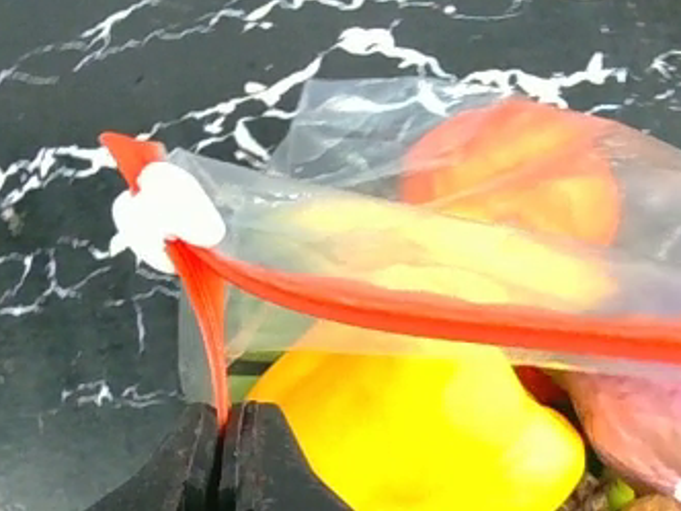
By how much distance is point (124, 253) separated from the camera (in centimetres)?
31.8

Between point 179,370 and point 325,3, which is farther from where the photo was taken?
point 325,3

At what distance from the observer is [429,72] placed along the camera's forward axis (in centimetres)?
36.0

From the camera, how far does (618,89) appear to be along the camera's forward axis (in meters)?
0.37

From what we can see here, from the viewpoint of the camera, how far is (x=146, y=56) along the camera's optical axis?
1.118 ft

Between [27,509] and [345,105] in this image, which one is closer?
[27,509]

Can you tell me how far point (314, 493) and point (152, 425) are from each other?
0.22m

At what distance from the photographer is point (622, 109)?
37.0cm

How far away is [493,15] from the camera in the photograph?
0.37 meters

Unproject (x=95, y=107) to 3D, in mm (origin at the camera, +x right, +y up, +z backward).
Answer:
(-92, 55, -331)

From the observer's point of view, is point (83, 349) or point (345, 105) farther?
point (345, 105)

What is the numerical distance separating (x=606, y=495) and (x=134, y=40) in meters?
0.23

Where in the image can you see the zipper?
(634,335)

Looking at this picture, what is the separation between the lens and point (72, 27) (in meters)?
0.34

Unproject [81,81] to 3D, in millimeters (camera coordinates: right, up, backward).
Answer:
(-98, 65, -333)

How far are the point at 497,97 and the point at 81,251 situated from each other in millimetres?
172

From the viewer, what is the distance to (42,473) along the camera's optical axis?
292 mm

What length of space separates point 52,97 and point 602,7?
22.5 centimetres
